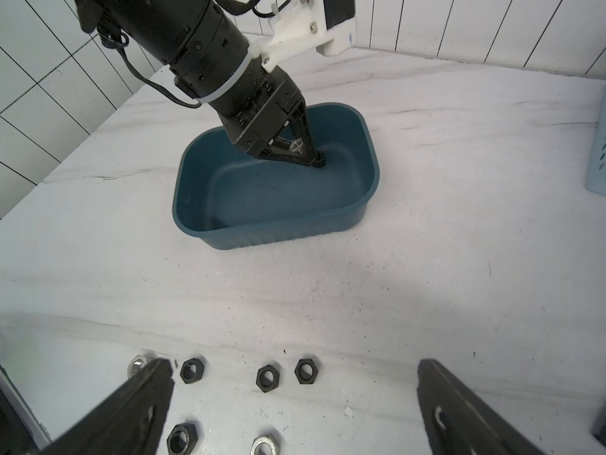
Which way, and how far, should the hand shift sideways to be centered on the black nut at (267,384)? Left by 1.1 inches.
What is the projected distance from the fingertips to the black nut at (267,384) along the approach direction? Around 4.0 inches.
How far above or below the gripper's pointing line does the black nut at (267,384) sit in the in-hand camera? Down by 6.3 inches.
